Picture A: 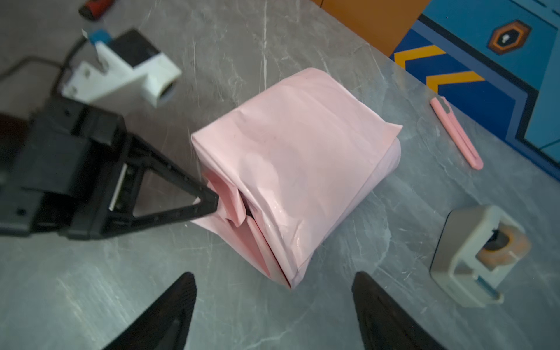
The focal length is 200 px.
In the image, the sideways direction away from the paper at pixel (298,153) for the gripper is left.
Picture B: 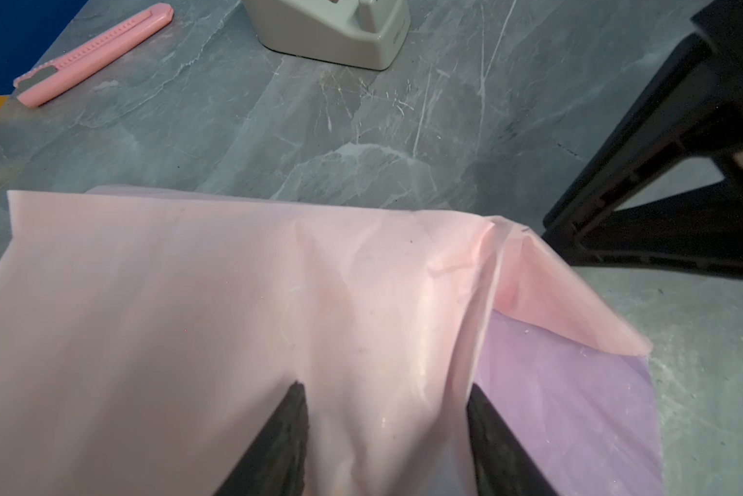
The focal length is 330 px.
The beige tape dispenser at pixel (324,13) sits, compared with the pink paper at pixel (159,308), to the right in the photo.
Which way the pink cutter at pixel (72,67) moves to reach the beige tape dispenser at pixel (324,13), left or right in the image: right.
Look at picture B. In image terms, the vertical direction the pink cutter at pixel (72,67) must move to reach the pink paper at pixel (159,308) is down.
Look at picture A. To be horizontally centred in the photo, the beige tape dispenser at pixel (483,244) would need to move left.
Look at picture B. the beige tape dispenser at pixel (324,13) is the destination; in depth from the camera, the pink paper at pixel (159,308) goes farther
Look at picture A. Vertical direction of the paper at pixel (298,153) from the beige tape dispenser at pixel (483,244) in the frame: up
